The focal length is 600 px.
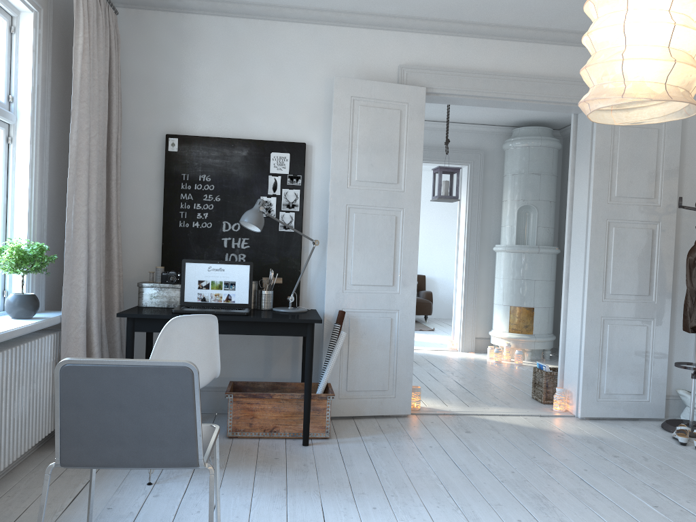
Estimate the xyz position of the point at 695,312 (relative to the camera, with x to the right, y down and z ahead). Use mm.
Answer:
(2389, 281, 4141)

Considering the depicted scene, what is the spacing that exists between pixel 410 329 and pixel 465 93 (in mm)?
1737

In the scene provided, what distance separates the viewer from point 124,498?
2720 millimetres

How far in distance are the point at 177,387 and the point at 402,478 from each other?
1.65 meters

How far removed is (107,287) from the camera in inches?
151

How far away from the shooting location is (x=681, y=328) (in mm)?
4599

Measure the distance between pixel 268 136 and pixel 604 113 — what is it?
106 inches

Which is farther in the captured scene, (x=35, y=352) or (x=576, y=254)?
(x=576, y=254)

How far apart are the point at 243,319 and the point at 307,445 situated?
844 mm

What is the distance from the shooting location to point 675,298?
4.59 m

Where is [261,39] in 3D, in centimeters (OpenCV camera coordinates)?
(-60, -161, 419)

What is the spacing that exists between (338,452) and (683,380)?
113 inches

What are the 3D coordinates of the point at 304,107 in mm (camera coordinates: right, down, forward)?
(-308, -1160, 4235)

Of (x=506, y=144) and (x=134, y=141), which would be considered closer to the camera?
(x=134, y=141)

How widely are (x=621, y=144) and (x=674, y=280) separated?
44.1 inches

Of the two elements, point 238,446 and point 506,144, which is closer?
point 238,446

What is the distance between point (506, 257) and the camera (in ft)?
23.3

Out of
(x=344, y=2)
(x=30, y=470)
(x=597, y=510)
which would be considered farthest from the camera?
(x=344, y=2)

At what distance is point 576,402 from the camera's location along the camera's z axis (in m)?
4.53

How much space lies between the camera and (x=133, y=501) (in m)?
2.69

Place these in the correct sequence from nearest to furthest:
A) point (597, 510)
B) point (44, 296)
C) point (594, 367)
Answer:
point (597, 510), point (44, 296), point (594, 367)

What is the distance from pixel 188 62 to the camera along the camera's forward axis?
4.14 meters

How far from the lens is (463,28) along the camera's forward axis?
14.0ft
